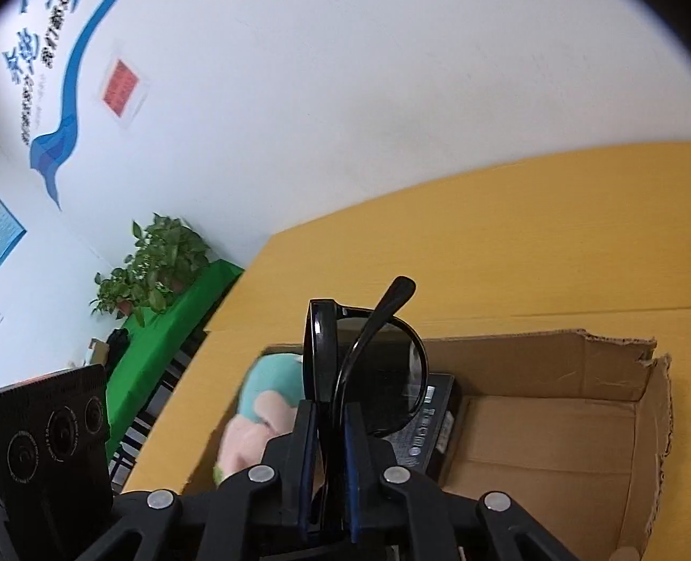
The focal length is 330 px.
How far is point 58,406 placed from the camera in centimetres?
8.0

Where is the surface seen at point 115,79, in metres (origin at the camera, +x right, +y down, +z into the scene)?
(-0.706, -0.678, 0.704)

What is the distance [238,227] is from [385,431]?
1.07m

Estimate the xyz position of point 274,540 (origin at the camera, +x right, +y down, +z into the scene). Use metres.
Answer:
(-0.016, 0.058, 0.055)

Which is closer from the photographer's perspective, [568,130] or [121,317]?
[568,130]

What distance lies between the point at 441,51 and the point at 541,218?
0.34m

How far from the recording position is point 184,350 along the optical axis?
113.7 centimetres

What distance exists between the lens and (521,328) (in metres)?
0.31

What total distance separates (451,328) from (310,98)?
22.18 inches

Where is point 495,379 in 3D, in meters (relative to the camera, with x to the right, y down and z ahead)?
(0.133, 0.083, 0.258)

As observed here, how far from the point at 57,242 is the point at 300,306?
2272 mm

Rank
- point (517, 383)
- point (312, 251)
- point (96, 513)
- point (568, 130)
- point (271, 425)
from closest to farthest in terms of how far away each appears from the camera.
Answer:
point (96, 513)
point (517, 383)
point (271, 425)
point (568, 130)
point (312, 251)

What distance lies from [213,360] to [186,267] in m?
0.62

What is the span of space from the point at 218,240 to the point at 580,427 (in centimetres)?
124.0

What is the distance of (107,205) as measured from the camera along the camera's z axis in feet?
4.36

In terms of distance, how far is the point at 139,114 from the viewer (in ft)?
2.64

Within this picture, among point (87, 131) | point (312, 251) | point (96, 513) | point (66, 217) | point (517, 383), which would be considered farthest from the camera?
point (66, 217)

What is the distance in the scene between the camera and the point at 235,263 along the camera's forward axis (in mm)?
1271

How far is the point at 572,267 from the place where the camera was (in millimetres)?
327

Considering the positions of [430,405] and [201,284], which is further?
[201,284]

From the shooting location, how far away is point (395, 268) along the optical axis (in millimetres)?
529

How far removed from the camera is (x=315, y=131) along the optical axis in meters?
0.70

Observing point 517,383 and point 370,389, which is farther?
point 517,383
